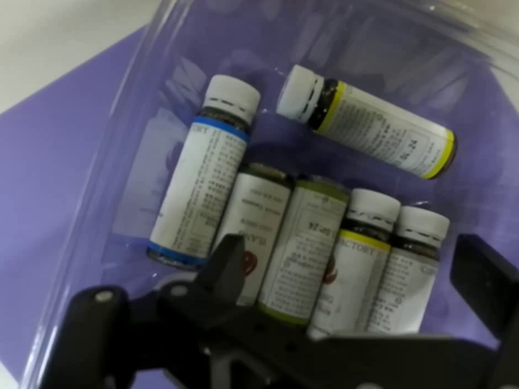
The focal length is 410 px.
Q1. How far back from the lens is the yellow-banded bottle near (381,127)? (Unit: centimetres)
A1. 17.1

Q2. How broad is the blue-banded bottle near (198,181)? (Unit: centimetres)
A2. 2.3

Q3. What's the camera depth reading for the olive-banded bottle near (305,254)? (Unit: centimetres)
A3. 15.9

Q4. Whats the length of the blue-banded bottle near (198,181)
(Unit: centimetres)
A4. 7.8

Q5. Find the distance between the blue-banded bottle near (198,181) and the camera. (Unit: centimetres)
A5. 15.6

